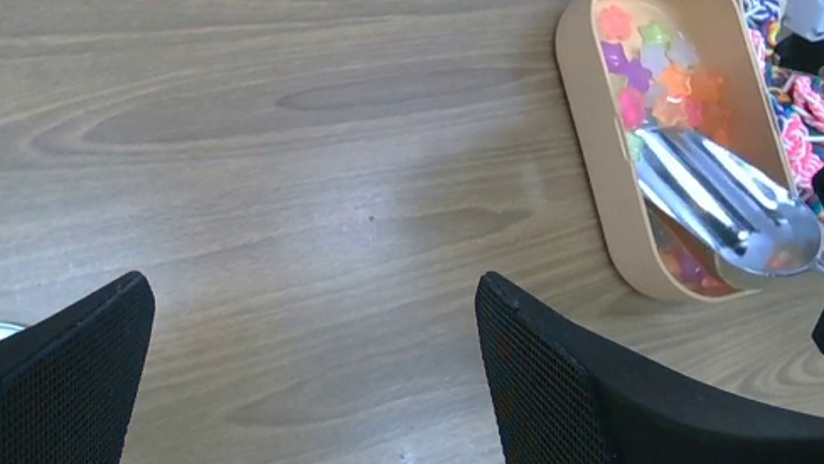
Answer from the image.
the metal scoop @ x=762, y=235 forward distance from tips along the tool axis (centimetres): 10.7
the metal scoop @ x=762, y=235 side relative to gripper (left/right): right
